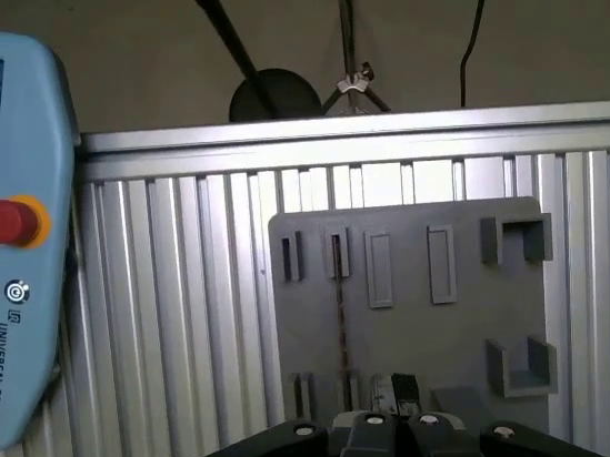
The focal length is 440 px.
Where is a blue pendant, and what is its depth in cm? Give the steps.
Pixel: (28, 267)
Endpoints: (39, 42), (39, 402)
Span in the image = 402 - 42 = 360 px
Physical span ≈ 25.1 cm
Depth = focal length × physical span / span in the image = 440 × 25.1 / 360 = 30.7 cm
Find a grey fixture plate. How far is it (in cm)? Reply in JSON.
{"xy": [445, 334], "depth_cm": 33.7}
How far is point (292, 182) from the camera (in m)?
0.337
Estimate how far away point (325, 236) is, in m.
0.330
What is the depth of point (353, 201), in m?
0.339
